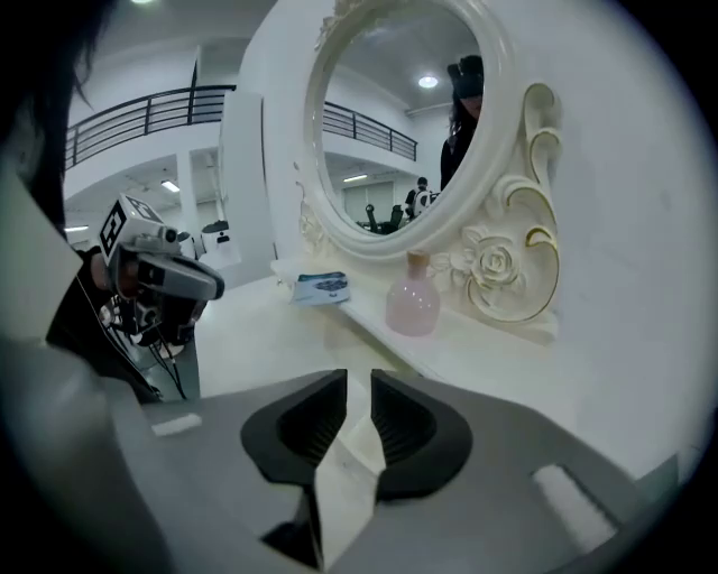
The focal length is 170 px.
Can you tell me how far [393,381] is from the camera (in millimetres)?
84

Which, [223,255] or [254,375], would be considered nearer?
[254,375]

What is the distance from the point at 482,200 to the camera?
17.1 cm

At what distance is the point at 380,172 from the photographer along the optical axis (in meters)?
0.311

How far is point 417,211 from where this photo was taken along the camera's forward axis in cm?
27.0

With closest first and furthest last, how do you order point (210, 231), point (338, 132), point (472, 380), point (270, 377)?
1. point (472, 380)
2. point (270, 377)
3. point (338, 132)
4. point (210, 231)

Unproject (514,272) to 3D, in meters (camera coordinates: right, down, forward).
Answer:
(0.189, -0.017, 0.164)

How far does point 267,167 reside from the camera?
87.6cm

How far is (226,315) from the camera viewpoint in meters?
0.428

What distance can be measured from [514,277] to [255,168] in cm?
135.2

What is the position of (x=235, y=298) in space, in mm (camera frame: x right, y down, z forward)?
(-439, 42, 521)

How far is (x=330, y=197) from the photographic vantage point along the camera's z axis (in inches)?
17.42

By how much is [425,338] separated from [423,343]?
0.011m

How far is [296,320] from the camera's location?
1.345ft

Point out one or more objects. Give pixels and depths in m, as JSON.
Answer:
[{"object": "blue sachet", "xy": [321, 288], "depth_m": 0.347}, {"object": "pink bottle", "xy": [413, 299], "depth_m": 0.210}]

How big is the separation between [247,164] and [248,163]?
1.0 cm

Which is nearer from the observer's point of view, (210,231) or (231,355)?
(231,355)

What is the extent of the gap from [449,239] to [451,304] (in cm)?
10.5
